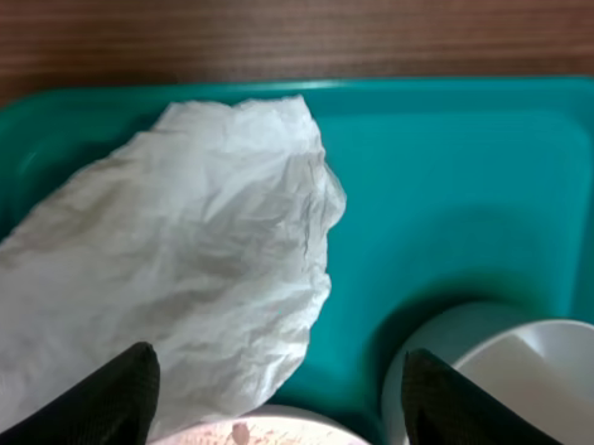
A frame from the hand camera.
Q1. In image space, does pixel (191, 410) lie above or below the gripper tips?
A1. below

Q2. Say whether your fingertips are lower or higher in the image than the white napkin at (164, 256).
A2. lower

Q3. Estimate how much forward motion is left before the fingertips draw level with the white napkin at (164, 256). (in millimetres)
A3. 71 mm

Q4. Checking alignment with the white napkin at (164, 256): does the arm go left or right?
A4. left

